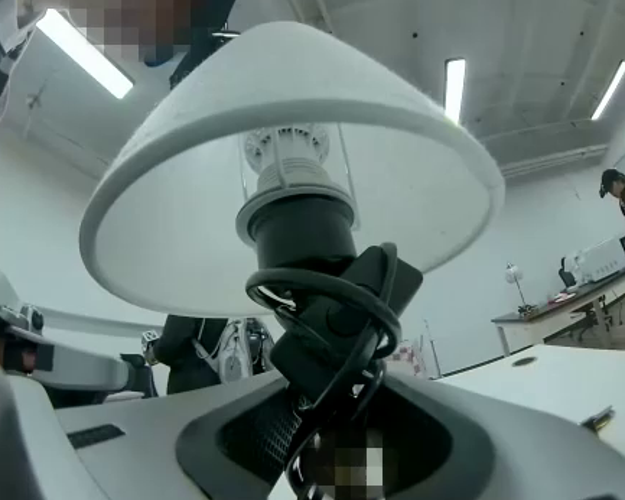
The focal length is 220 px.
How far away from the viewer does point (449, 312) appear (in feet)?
9.096

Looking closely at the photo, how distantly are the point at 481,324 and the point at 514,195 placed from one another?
2313 millimetres

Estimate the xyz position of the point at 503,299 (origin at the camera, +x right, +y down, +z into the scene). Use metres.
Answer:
(2.793, 0.735, 2.464)

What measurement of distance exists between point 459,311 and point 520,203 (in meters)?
2.199

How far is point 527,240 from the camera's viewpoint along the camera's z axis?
250.1cm

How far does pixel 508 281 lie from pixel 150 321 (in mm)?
3691

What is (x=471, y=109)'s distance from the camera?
8.411 ft

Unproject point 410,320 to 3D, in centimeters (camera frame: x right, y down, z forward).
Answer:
(146.7, 106.5, 298.5)

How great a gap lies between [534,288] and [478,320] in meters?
1.057

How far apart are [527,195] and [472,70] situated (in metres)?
2.297

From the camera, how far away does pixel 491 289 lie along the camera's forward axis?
2587 mm

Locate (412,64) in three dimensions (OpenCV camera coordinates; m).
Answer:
(1.133, -2.275, 2.010)

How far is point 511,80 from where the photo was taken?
2.000 meters

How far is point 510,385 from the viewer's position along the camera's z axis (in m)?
0.310

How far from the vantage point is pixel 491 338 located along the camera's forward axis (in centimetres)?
238.4

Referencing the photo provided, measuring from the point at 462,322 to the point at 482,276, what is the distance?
781mm

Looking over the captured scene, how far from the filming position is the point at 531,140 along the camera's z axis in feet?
8.768

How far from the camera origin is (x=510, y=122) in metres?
2.706
